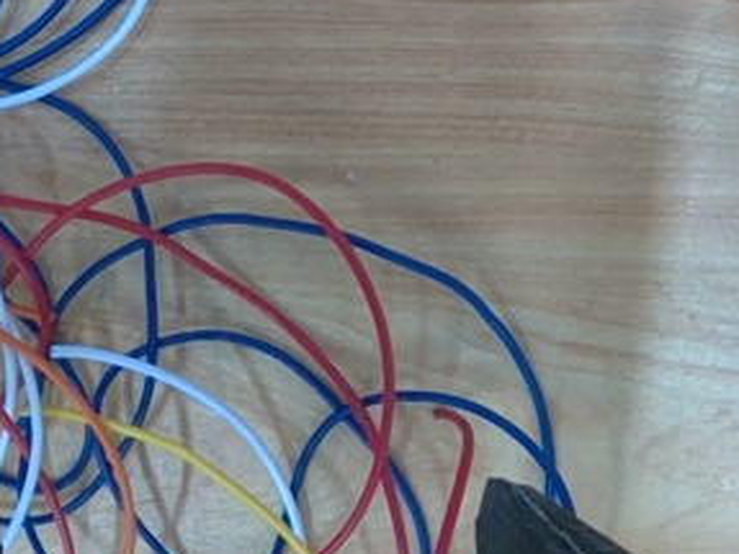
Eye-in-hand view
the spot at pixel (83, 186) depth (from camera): 0.204 metres.
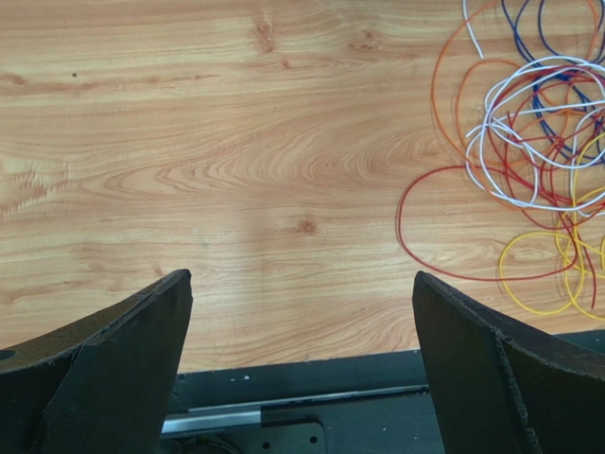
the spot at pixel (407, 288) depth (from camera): 0.359 metres.
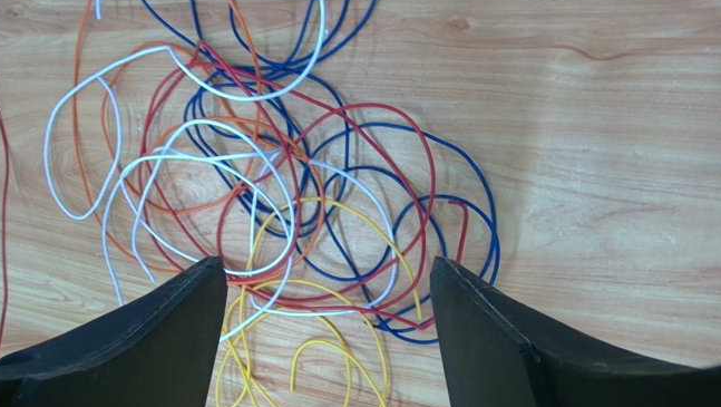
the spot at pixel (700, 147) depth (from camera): 0.204 metres.
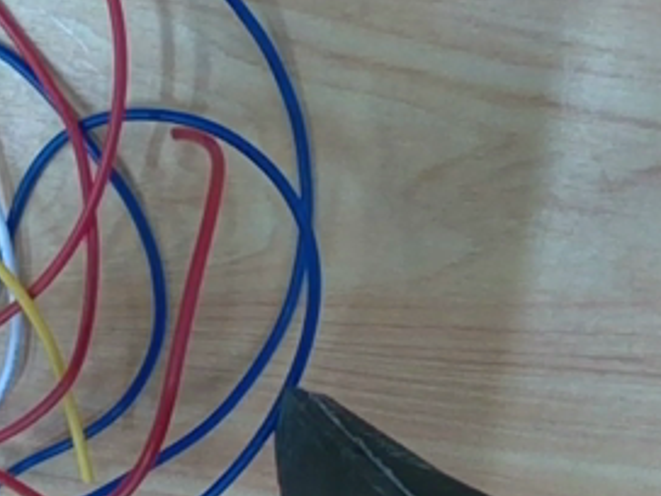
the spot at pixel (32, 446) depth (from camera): 0.181 metres.
